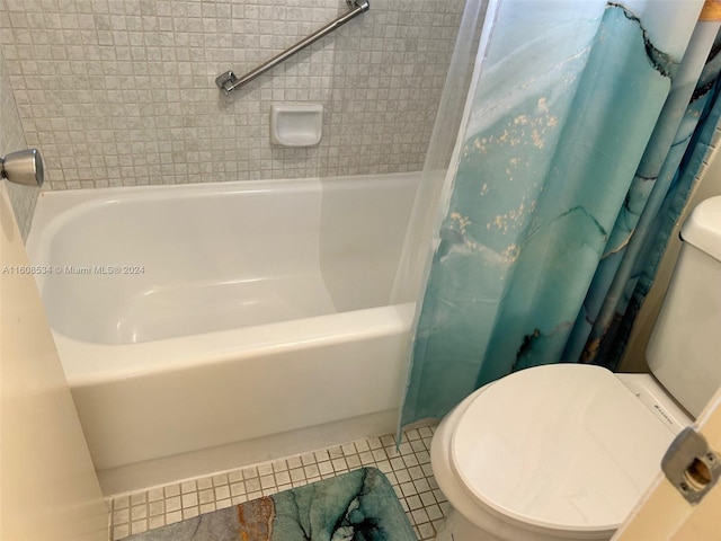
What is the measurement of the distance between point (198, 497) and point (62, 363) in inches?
20.1

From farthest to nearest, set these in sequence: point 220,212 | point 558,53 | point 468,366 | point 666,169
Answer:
point 220,212 > point 468,366 > point 666,169 > point 558,53

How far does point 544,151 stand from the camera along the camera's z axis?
1.10m

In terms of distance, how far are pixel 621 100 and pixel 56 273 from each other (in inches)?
55.3

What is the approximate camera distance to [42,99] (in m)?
1.46

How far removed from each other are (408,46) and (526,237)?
814mm

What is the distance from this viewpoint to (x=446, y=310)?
1311 millimetres

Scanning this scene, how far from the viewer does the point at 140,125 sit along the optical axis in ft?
5.20

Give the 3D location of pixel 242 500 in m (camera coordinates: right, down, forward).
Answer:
(-0.30, 0.58, 1.38)

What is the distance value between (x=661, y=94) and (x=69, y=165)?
153 centimetres

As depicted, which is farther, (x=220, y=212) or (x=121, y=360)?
(x=220, y=212)

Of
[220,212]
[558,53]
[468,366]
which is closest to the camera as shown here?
[558,53]

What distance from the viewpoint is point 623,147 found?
3.70 ft

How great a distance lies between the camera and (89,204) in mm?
1592

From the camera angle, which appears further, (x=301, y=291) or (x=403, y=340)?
(x=301, y=291)

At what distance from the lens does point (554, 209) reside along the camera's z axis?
4.11 feet

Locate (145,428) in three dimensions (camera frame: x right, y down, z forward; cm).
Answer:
(-48, 36, 122)

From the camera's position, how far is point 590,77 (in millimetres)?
1090

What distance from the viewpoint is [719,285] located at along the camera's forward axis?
1.05 meters

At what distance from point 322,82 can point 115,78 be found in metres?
0.60

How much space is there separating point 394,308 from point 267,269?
2.30 ft

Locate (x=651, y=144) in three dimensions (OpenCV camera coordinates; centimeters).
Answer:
(62, -27, 115)

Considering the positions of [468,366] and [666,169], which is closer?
[666,169]
